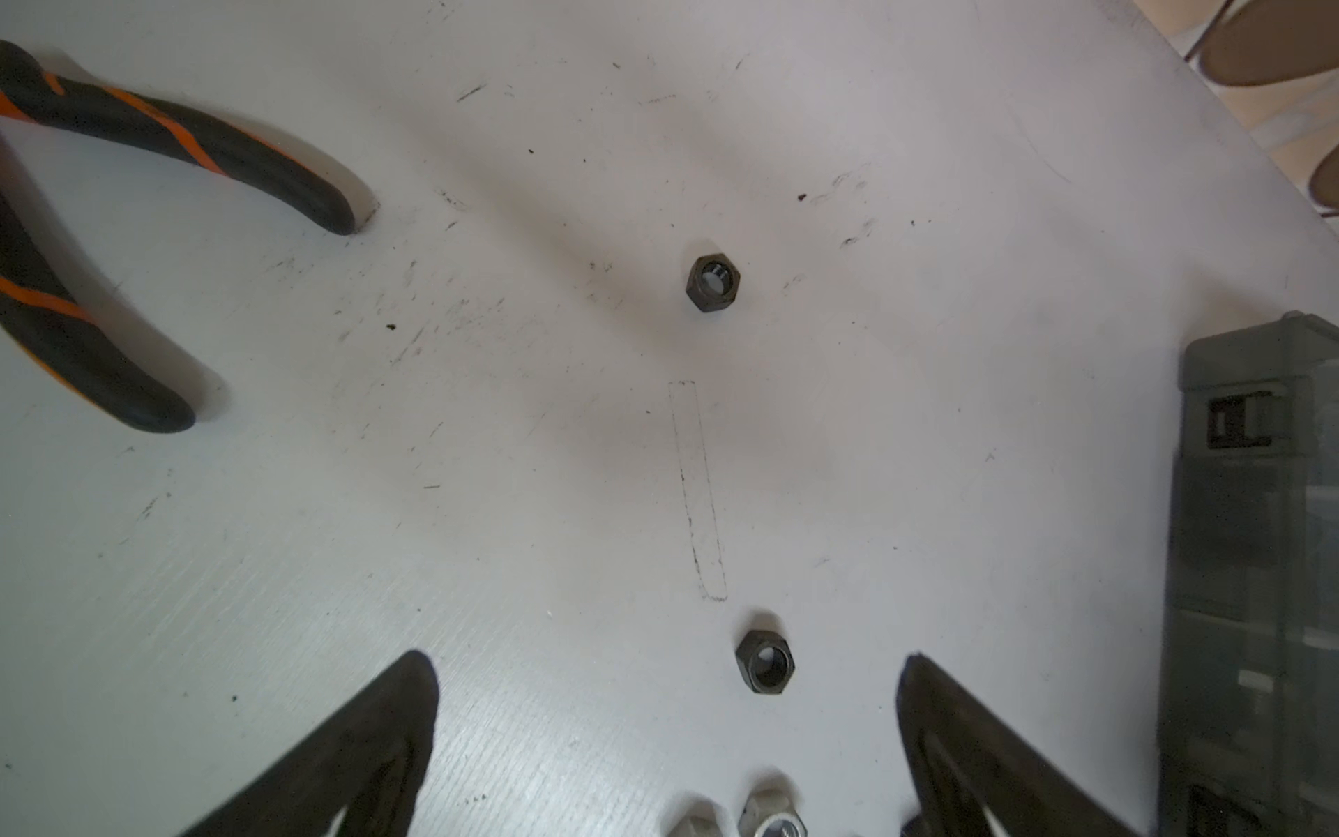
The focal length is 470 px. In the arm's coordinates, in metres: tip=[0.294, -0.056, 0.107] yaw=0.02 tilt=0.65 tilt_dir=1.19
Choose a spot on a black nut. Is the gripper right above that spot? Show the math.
Black nut: pixel (764, 658)
Where the gripper would land: (593, 586)
Gap right in the image ≈ 0.072 m
Gap up in the image ≈ -0.030 m
Image right, in the arm's axes = (cos(yaw), sin(yaw)) = (cos(0.02), sin(0.02)) = (1.000, 0.020)
Image up, in the arm's axes = (-sin(yaw), cos(yaw)) = (-0.020, 1.000)
Move = gap right * image right + gap up * image up = 0.072 * (1.000, 0.020) + (-0.030) * (-0.020, 1.000) = (0.073, -0.029) m
Goal = tip + move = (0.294, -0.056) + (0.073, -0.029) = (0.367, -0.085) m
Distance to move = sqrt(0.073^2 + (-0.029)^2) = 0.079 m
Lined up (within 0.02 m)? 0.079 >= 0.02, so no
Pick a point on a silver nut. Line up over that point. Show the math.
Silver nut: pixel (769, 809)
Where the gripper would land: (593, 586)
Gap right in the image ≈ 0.069 m
Gap up in the image ≈ -0.083 m
Image right, in the arm's axes = (cos(yaw), sin(yaw)) = (cos(0.02), sin(0.02)) = (1.000, 0.020)
Image up, in the arm's axes = (-sin(yaw), cos(yaw)) = (-0.020, 1.000)
Move = gap right * image right + gap up * image up = 0.069 * (1.000, 0.020) + (-0.083) * (-0.020, 1.000) = (0.071, -0.082) m
Goal = tip + move = (0.294, -0.056) + (0.071, -0.082) = (0.365, -0.138) m
Distance to move = sqrt(0.071^2 + (-0.082)^2) = 0.108 m
Lined up already (within 0.02 m)? 0.108 >= 0.02, so no
